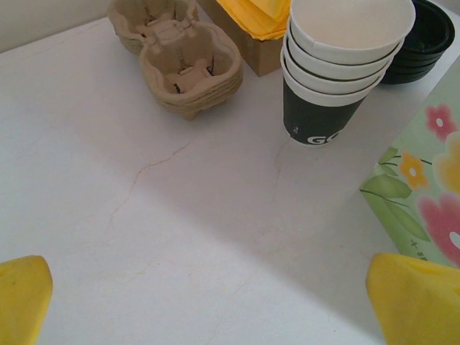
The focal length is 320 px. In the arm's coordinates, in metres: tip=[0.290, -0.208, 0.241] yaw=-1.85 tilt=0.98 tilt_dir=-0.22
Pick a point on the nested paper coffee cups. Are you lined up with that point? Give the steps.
Nested paper coffee cups: pixel (345, 49)
Where the gripper would land if lowered straight down: (230, 317)
Error right in the picture ~ 0.090 m
Error up in the picture ~ 0.153 m
Picture right, in the arm's axes = (cos(yaw), sin(yaw)) = (cos(-1.85), sin(-1.85)) = (-0.276, -0.961)
Picture up, in the arm's axes = (-sin(yaw), cos(yaw)) = (0.961, -0.276)
Move = error right * picture right + error up * picture up = 0.090 * (-0.276, -0.961) + 0.153 * (0.961, -0.276) = (0.122, -0.129) m
Target = tip + move = (0.290, -0.208) + (0.122, -0.129) = (0.412, -0.337) m
Distance to move = sqrt(0.122**2 + (-0.129)**2) = 0.178 m
Lined up (within 0.02 m)? 0.178 >= 0.02, so no
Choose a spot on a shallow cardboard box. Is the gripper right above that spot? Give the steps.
Shallow cardboard box: pixel (254, 44)
Where the gripper would land if lowered straight down: (230, 317)
Error right in the picture ~ 0.044 m
Error up in the picture ~ 0.284 m
Picture right, in the arm's axes = (cos(yaw), sin(yaw)) = (cos(-1.85), sin(-1.85)) = (-0.276, -0.961)
Picture up, in the arm's axes = (-sin(yaw), cos(yaw)) = (0.961, -0.276)
Move = error right * picture right + error up * picture up = 0.044 * (-0.276, -0.961) + 0.284 * (0.961, -0.276) = (0.261, -0.121) m
Target = tip + move = (0.290, -0.208) + (0.261, -0.121) = (0.551, -0.329) m
Distance to move = sqrt(0.261**2 + (-0.121)**2) = 0.288 m
Lined up (within 0.02 m)? 0.288 >= 0.02, so no
